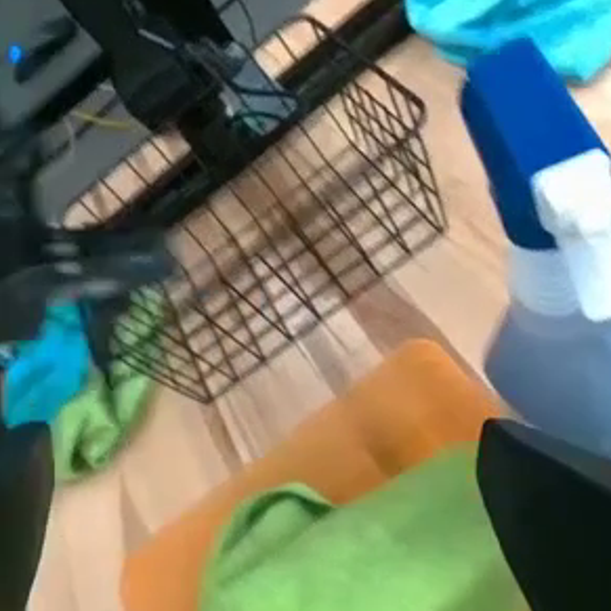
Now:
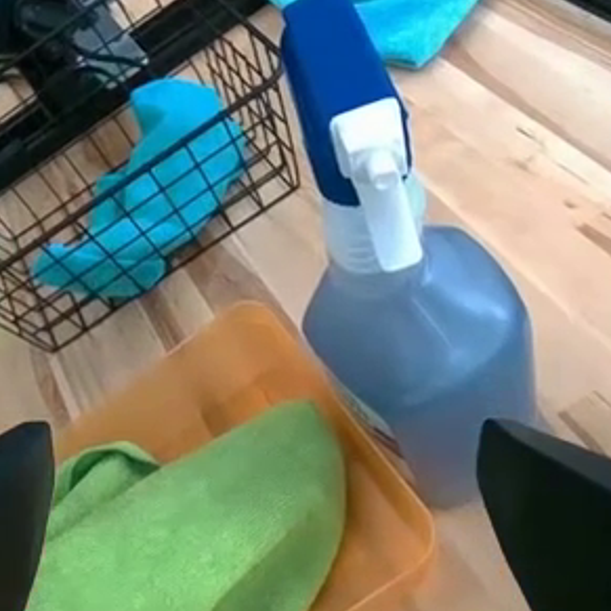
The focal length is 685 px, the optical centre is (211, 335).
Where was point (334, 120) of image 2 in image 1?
[536, 176]
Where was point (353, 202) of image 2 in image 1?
[547, 248]
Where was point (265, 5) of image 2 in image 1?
[408, 36]
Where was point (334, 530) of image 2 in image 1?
hidden
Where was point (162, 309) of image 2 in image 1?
[327, 353]
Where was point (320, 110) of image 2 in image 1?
[517, 166]
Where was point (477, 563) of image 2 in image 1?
out of view
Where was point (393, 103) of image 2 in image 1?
[601, 155]
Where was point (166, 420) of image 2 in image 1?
[336, 461]
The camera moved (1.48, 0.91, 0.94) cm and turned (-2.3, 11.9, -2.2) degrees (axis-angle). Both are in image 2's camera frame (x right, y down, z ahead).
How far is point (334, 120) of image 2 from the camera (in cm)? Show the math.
Same point in image 1: (536, 176)
Lens distortion: small
Corrected for the turn = (536, 176) rotated by (2.3, -11.9, 2.2) degrees = (383, 169)
Parallax in x = 383 − 334 = 49 px
Pixels from centre = 383 − 211 = 172 px
Depth = (focal length × move right − pixels from centre × move ahead) ÷ parallax = (685 × 1.48 − 172 × 0.94) ÷ 49 = (1013.8 − 161.68) ÷ 49 = 852.12 ÷ 49 = 17.4 cm
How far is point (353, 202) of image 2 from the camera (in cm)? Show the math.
Same point in image 1: (547, 248)
Lens distortion: small
Corrected for the turn = (547, 248) rotated by (2.3, -11.9, 2.2) degrees = (389, 237)
Parallax in x = 389 − 353 = 36 px
Pixels from centre = 389 − 211 = 178 px
Depth = (focal length × move right − pixels from centre × move ahead) ÷ parallax = (685 × 1.48 − 178 × 0.94) ÷ 36 = (1013.8 − 167.32) ÷ 36 = 846.48 ÷ 36 = 23.5 cm
